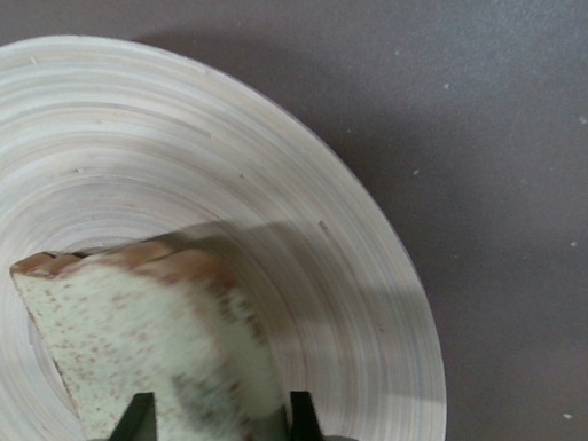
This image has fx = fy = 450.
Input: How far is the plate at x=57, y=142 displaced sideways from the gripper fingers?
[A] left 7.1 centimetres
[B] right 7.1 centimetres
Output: [A]
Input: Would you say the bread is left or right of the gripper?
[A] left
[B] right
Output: [A]
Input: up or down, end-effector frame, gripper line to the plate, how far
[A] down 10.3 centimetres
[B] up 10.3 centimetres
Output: [B]
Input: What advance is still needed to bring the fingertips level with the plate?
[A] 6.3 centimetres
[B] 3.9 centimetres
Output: [B]
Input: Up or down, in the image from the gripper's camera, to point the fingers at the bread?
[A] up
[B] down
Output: [A]
